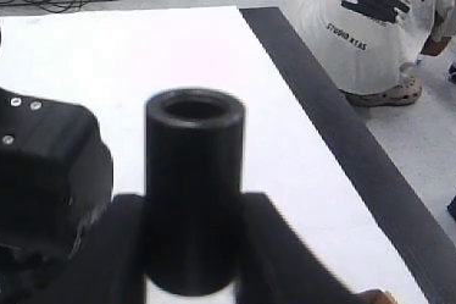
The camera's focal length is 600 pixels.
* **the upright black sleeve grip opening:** 1.7 centimeters
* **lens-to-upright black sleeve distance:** 10.0 centimeters
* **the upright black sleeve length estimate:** 3.7 centimeters
